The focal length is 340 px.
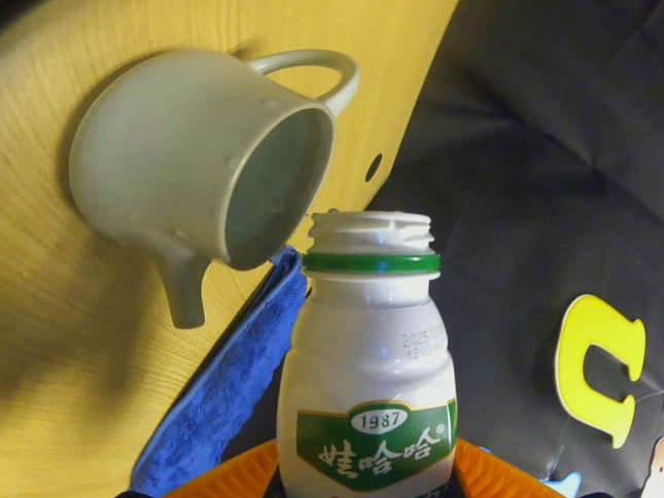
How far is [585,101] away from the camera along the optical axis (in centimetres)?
53.7

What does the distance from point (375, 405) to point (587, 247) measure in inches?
27.77

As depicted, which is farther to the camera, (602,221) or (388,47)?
(602,221)

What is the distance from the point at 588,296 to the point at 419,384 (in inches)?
24.70

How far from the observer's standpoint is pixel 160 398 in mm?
220

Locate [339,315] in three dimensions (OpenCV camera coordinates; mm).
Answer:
(2, 18, 78)

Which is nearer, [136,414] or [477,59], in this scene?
[136,414]

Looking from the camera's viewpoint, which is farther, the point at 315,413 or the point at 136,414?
the point at 136,414

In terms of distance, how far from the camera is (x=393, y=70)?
0.38 m

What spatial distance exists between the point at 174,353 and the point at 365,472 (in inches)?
8.37

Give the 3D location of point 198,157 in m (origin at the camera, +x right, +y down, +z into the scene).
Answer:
(-0.033, -0.026, 0.073)

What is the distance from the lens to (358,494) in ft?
0.20

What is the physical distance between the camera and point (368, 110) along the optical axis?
36.4 cm

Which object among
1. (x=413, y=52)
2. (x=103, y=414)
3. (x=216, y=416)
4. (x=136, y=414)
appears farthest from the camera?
(x=413, y=52)

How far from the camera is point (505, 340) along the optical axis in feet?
1.49

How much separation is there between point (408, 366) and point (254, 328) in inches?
10.23

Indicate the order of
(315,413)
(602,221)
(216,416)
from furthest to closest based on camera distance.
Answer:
(602,221)
(216,416)
(315,413)

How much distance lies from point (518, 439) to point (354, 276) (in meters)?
0.50

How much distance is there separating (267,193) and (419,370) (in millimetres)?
86

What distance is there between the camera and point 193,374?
0.859 ft

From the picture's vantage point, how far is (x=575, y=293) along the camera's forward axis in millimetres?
505

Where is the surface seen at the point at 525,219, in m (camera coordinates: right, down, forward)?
(0.374, -0.078, 0.565)

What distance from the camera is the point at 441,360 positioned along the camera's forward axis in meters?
0.07
